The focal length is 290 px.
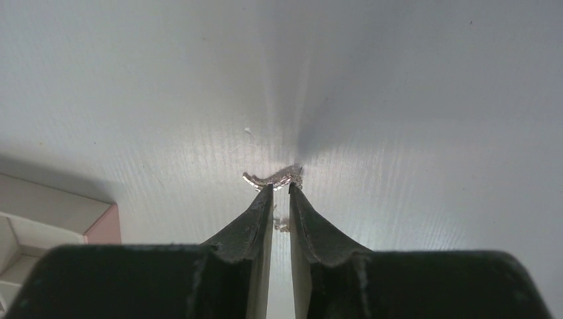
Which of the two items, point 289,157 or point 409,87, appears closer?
point 409,87

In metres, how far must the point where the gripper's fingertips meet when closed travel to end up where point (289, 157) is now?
0.021

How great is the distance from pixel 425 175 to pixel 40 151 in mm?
233

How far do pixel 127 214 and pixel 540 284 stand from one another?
27.9cm

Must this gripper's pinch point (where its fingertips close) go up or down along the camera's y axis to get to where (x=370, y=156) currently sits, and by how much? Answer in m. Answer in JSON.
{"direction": "up", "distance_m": 0.019}

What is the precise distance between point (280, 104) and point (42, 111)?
0.458 ft

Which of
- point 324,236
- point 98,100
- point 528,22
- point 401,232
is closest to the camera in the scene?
point 324,236

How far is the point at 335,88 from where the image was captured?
0.446ft

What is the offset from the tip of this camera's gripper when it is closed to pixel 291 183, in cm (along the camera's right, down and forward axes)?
(0.6, -0.3, 1.8)

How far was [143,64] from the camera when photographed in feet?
0.465

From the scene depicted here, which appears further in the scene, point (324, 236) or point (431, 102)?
point (431, 102)

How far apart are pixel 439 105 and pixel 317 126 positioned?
0.059 metres

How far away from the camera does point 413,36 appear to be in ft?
0.395

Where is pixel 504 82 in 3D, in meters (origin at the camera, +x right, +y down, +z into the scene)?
(0.098, -0.034, 0.125)

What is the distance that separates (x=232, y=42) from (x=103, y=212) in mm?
143

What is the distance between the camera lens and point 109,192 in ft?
0.624

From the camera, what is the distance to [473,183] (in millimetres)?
152

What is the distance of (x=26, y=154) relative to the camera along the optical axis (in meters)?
0.182

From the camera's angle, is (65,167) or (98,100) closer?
(98,100)

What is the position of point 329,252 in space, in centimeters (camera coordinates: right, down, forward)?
(1.1, 2.2, 6.9)

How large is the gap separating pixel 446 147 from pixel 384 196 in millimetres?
42

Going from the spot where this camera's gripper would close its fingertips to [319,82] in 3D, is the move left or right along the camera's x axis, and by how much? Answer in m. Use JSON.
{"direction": "right", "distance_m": 0.018}

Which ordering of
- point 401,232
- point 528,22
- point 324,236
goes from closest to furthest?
point 324,236, point 528,22, point 401,232

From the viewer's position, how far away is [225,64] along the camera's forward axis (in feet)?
0.448

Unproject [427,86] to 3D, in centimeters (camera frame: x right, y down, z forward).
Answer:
(6.6, -3.3, 13.0)

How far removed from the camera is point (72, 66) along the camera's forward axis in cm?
14.7

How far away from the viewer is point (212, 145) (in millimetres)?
161
